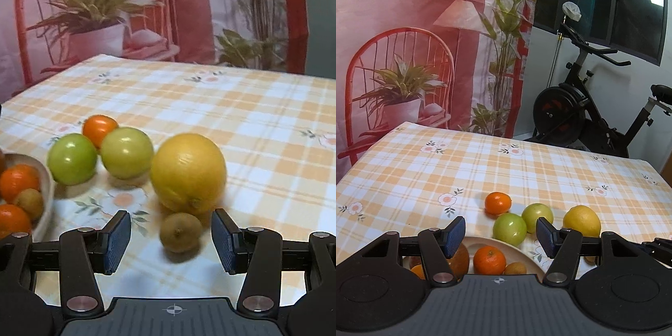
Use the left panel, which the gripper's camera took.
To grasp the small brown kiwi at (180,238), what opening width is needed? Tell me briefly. Something like 1.0 inches.
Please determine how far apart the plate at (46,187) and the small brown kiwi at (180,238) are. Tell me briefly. Roughly 5.1 inches.
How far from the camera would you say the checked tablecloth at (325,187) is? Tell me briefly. I'd say 8.6 inches.
